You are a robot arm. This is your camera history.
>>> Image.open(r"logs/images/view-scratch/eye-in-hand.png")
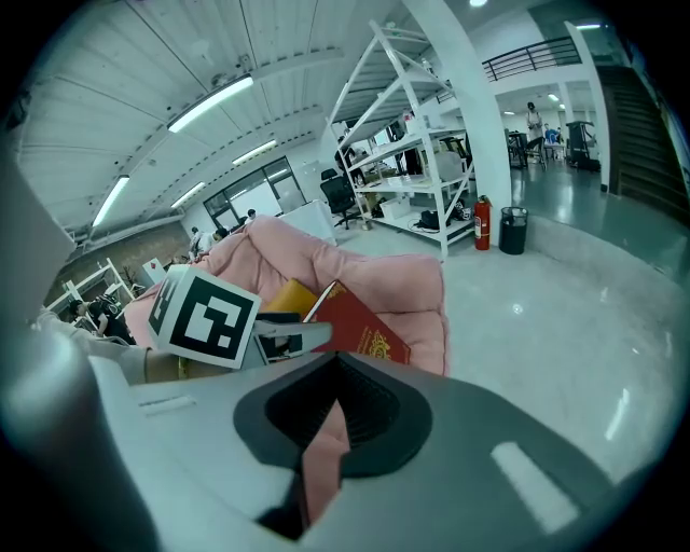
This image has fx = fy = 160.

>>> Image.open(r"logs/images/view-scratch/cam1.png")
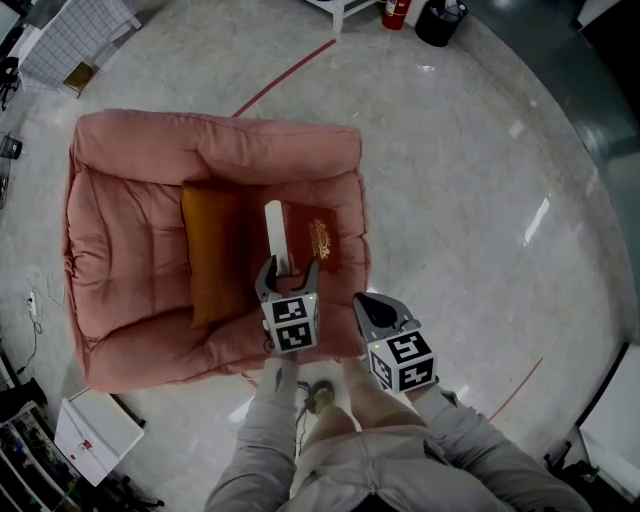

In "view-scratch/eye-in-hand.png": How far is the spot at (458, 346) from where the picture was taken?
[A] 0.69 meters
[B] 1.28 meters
[A]
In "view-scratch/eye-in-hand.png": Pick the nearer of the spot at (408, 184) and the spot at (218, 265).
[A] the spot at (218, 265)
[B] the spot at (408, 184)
[A]
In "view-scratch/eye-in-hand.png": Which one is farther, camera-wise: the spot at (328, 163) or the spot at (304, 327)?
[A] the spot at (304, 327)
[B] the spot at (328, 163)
[B]
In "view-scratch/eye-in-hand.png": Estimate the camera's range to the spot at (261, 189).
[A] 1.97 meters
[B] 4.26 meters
[B]
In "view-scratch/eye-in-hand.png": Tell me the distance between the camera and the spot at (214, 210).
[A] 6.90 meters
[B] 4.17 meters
[B]
